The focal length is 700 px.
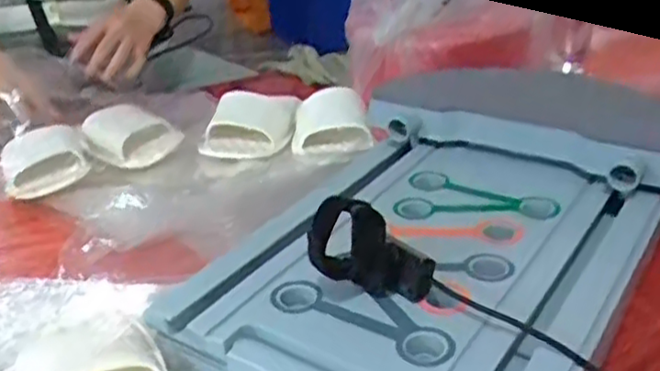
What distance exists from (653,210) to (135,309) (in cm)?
48.2

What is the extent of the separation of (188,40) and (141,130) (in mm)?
659

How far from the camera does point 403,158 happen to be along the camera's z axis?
0.806 m

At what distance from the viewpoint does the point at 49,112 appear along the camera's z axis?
99.3 centimetres

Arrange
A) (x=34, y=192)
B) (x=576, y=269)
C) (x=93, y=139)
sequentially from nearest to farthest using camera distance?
(x=576, y=269), (x=34, y=192), (x=93, y=139)

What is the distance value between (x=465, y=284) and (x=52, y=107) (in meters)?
0.702

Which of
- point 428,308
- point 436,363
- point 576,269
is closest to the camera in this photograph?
point 436,363

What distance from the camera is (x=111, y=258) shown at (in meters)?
0.713

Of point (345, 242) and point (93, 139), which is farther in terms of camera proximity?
point (93, 139)

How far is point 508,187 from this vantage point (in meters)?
0.814

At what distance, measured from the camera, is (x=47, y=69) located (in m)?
1.001

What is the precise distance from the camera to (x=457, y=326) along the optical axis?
49.6cm

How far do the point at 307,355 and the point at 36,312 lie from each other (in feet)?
0.765

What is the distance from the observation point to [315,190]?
0.699m

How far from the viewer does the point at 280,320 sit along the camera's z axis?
1.647ft

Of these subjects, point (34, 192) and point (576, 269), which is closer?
point (576, 269)

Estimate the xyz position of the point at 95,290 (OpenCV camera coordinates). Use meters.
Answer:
(-0.193, 0.087, 0.573)

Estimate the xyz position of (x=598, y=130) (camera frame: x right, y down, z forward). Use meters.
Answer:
(0.234, -0.048, 0.606)

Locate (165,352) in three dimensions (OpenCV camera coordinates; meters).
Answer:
(-0.124, 0.126, 0.524)

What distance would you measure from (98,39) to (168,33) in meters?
0.170

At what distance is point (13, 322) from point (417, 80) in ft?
1.644

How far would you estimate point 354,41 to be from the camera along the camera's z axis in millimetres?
1022
